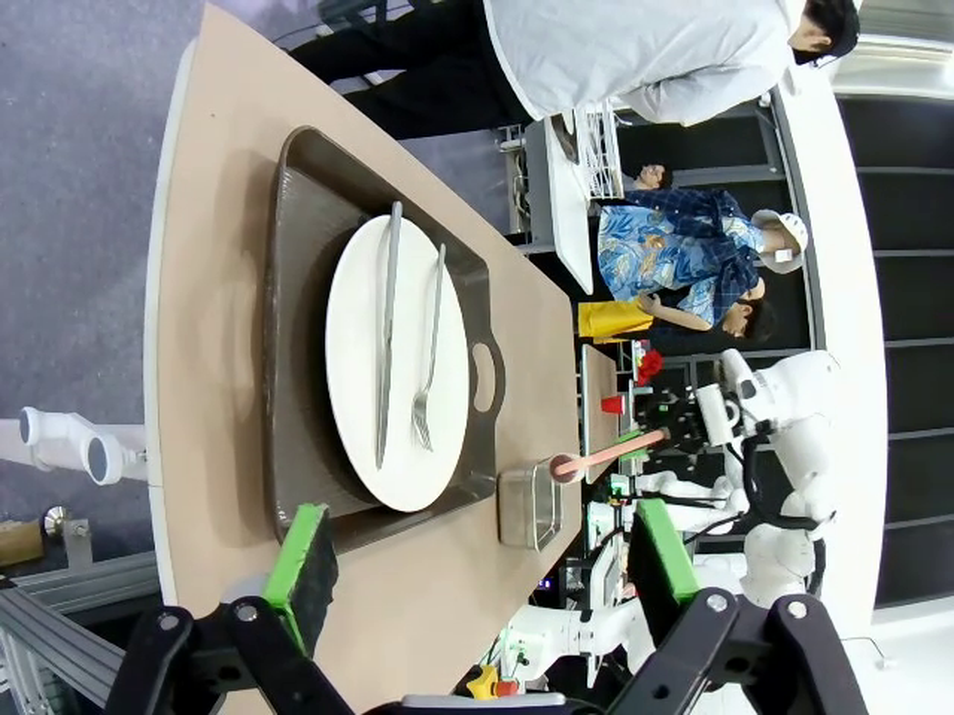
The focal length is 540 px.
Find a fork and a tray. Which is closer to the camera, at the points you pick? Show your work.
Fork: at (419, 416), depth ≈ 49.4 cm
Tray: at (325, 194), depth ≈ 39.6 cm
Comparison: 39.6 < 49.4
Closer to the camera: tray
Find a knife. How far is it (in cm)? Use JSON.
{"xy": [395, 209], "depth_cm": 44.1}
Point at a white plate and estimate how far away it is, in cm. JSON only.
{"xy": [412, 477], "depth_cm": 46.4}
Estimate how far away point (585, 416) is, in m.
2.119
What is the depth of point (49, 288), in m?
0.849
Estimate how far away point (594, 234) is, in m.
2.067
